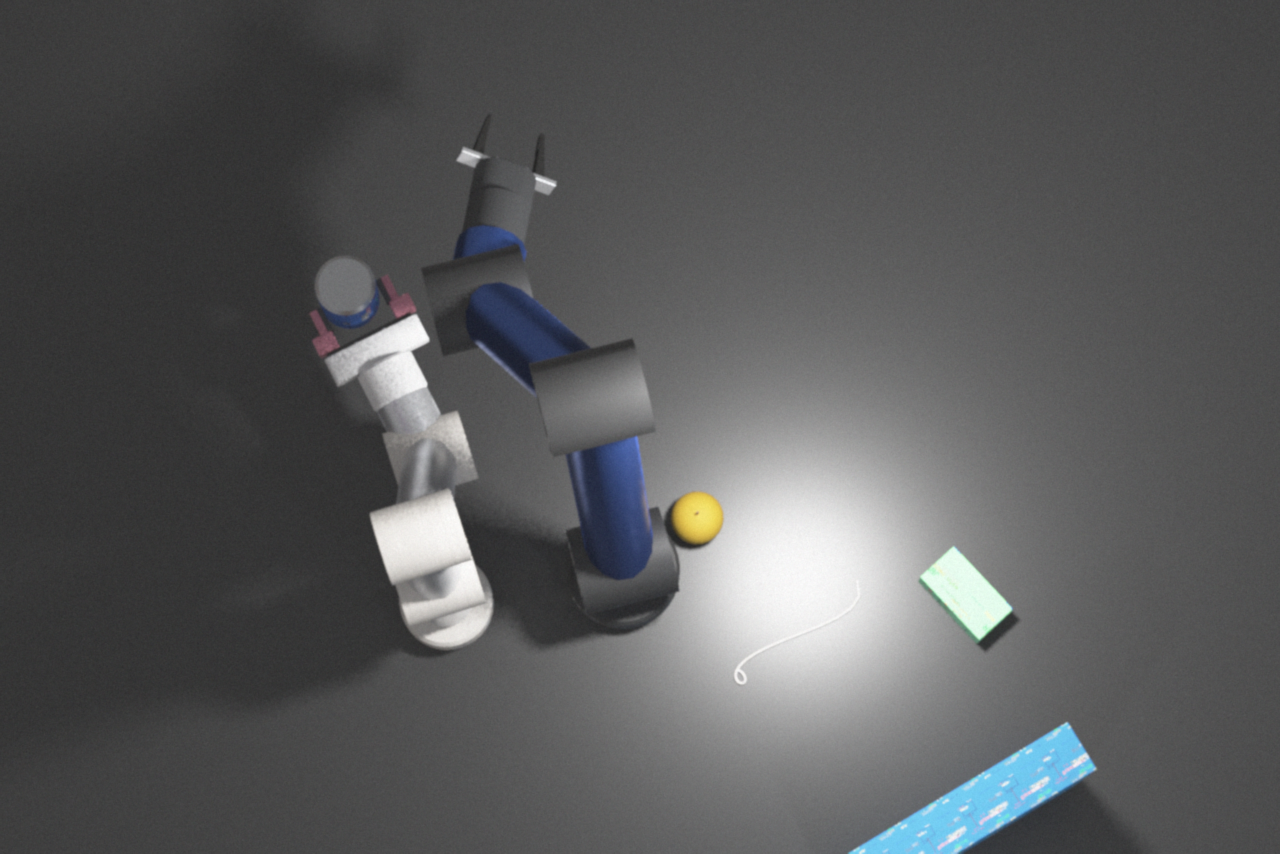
Q1. distance camera the can at (347, 292)
[cm]
A1. ~365 centimetres.

Q2. Tell me the distance between the point at (477, 115) and the can at (347, 292). [cm]
A2. ~36 centimetres.

Q3. How far away from the viewer does the box at (965, 595) sit, in cm?
A3. ~376 centimetres.

Q4. How far back from the lens is the point at (990, 811), in cm?
A4. ~356 centimetres.

Q5. Find the distance between the point at (1060, 687) and the box at (965, 595). [cm]
A5. ~15 centimetres.

